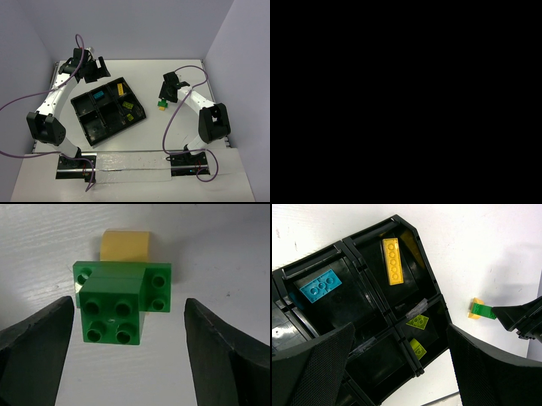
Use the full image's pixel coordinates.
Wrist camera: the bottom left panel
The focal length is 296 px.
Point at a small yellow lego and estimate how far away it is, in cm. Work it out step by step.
Pixel: (126, 246)
Edge pixels: (100, 244), (149, 247)
Size in the image = √((149 − 100)² + (247 − 244)²) = 49 px
Actual size ≈ 3.4 cm
Depth = focal length × actual size ÷ size in the image = 296 × 3.4 ÷ 49 = 20.5 cm
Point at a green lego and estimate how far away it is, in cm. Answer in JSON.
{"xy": [121, 304], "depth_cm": 15.4}
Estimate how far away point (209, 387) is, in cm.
9.4
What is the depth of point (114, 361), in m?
0.25
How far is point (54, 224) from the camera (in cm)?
21.2
